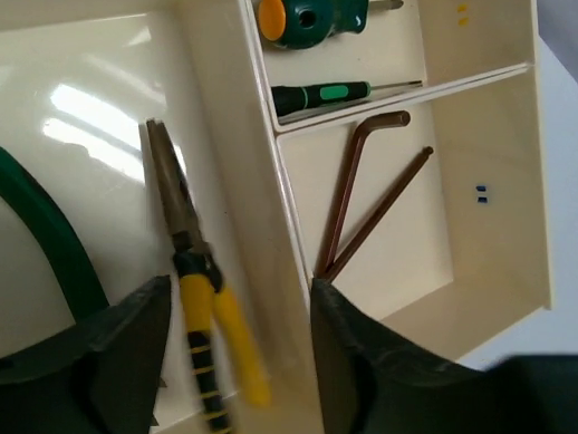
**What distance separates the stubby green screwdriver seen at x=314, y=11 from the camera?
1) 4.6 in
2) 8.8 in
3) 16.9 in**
2

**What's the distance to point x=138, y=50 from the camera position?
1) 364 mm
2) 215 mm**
2

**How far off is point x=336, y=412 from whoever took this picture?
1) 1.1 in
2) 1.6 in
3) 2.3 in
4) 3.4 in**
4

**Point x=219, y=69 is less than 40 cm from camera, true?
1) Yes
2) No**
1

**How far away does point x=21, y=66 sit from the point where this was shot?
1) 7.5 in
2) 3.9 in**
1

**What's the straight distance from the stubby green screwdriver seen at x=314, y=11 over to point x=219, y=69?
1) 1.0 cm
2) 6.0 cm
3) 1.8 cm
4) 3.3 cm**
2

